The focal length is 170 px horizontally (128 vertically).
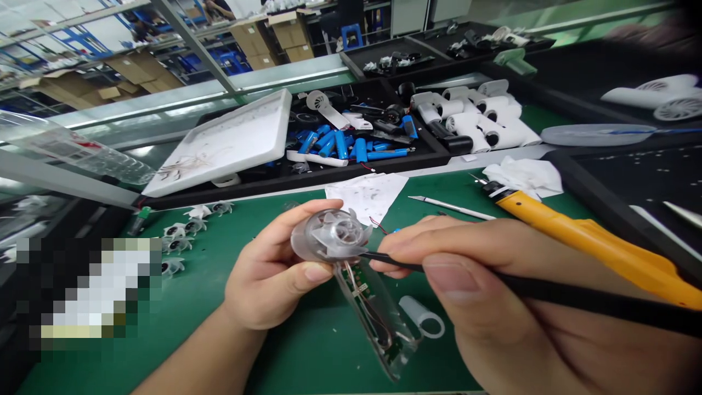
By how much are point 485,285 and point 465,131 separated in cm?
36.5

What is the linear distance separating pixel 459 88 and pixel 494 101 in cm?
8.9

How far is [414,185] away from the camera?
0.901ft

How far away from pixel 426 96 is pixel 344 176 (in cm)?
33.1

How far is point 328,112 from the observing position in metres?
0.338

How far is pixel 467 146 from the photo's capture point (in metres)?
0.280

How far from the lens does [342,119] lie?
1.075 ft

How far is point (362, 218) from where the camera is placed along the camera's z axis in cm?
25.8

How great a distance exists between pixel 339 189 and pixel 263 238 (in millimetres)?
186

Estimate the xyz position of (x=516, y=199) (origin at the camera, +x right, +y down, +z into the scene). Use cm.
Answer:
(20.2, 0.3, 21.0)

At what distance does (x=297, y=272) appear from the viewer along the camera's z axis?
0.359ft

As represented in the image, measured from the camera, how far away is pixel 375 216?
0.255 metres

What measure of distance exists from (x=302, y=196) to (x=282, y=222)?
189 millimetres

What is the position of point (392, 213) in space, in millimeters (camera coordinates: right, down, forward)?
(61, 30, 253)

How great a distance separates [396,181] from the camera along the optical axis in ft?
0.931

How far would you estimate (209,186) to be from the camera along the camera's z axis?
31.1 centimetres

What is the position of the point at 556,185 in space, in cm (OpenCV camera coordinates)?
(27.6, -2.2, 23.0)
